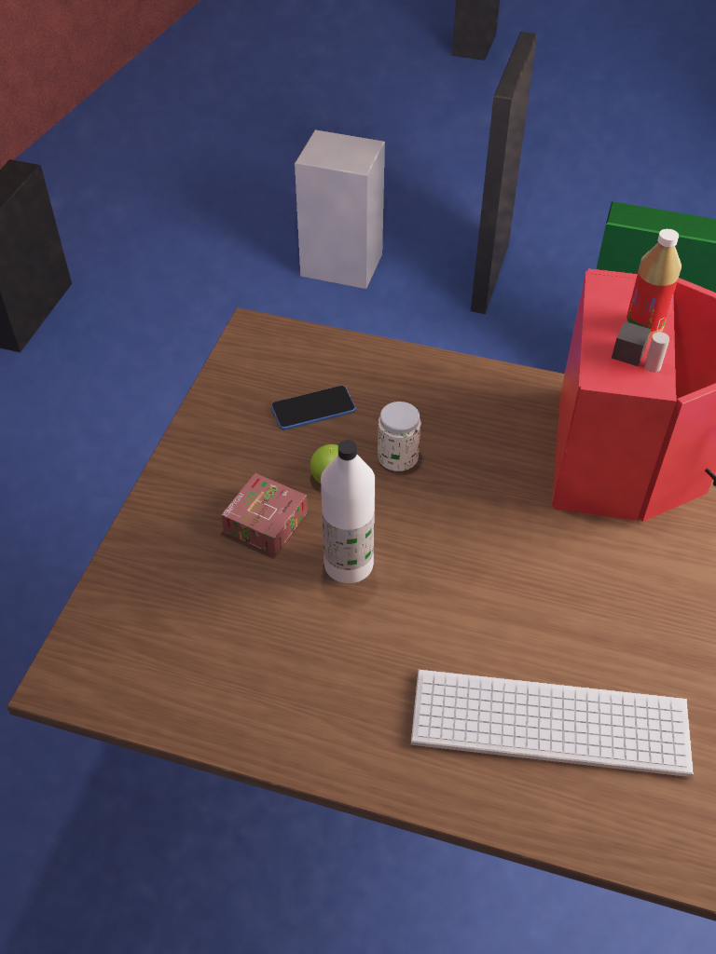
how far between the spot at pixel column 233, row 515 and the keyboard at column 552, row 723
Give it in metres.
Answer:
0.66 meters.
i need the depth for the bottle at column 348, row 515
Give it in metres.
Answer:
1.70 meters.
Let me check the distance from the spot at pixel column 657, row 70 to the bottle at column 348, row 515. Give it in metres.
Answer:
3.88 meters.
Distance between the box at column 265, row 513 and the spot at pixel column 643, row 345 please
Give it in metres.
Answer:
0.72 meters.
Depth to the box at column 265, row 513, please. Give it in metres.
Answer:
1.88 meters.
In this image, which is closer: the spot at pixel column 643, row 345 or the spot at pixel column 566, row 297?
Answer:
The spot at pixel column 643, row 345.
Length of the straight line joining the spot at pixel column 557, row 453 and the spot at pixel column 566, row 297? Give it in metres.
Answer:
1.87 meters.
